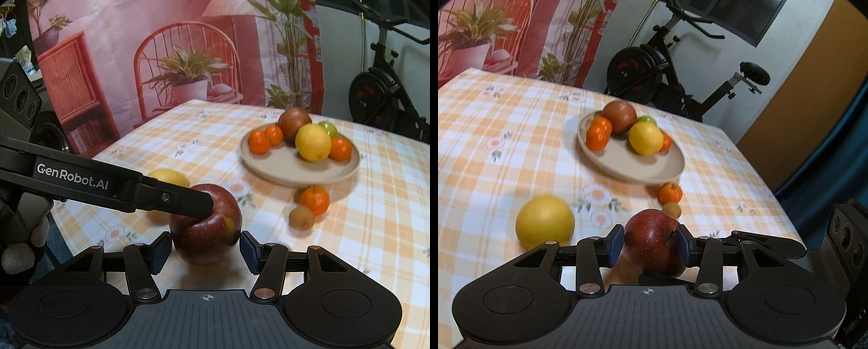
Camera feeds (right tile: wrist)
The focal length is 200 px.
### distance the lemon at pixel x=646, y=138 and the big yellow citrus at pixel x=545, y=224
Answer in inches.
8.5 inches

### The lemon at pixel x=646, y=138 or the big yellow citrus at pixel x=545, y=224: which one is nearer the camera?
The big yellow citrus

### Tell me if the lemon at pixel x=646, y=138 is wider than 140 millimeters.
No

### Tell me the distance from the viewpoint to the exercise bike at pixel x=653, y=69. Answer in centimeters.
119.7 centimeters

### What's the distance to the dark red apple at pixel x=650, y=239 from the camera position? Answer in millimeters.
146 millimeters

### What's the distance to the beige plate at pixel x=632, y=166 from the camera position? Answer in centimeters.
32.0 centimeters

